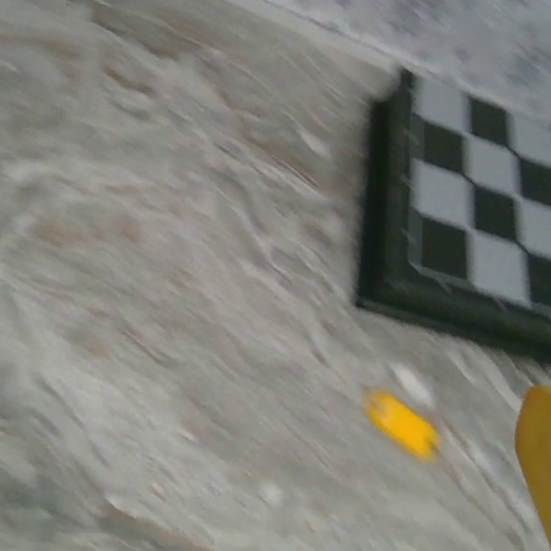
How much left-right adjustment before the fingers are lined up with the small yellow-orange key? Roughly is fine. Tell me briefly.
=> 113 millimetres right, approximately.
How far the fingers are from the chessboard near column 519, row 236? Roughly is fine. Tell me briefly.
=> Approximately 353 millimetres.
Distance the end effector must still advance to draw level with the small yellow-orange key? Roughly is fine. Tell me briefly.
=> About 181 millimetres, forward only.
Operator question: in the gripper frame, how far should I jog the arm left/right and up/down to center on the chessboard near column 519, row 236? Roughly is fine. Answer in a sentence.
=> Go 197 millimetres right and 111 millimetres down.
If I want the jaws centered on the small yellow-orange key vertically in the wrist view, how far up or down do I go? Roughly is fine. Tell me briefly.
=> Approximately 196 millimetres down.
